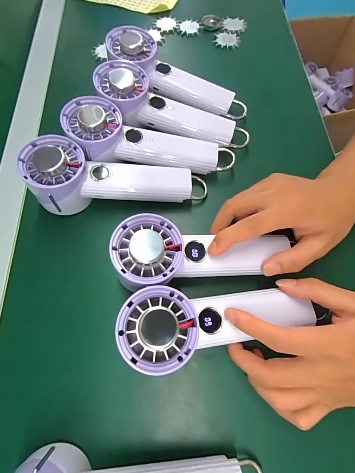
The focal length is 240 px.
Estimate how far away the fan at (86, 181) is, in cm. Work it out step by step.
Edges: (20, 151), (203, 199)
Actual size ≈ 21.3 cm
Size in the image = √((203 − 20)² + (199 − 151)²) = 189 px
Depth = focal length × actual size ÷ size in the image = 240 × 21.3 ÷ 189 = 27.0 cm
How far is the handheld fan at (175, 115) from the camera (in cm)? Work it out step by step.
Edges: (98, 65), (242, 148)
Actual size ≈ 20.7 cm
Size in the image = √((242 − 98)² + (148 − 65)²) = 166 px
Depth = focal length × actual size ÷ size in the image = 240 × 20.7 ÷ 166 = 29.9 cm
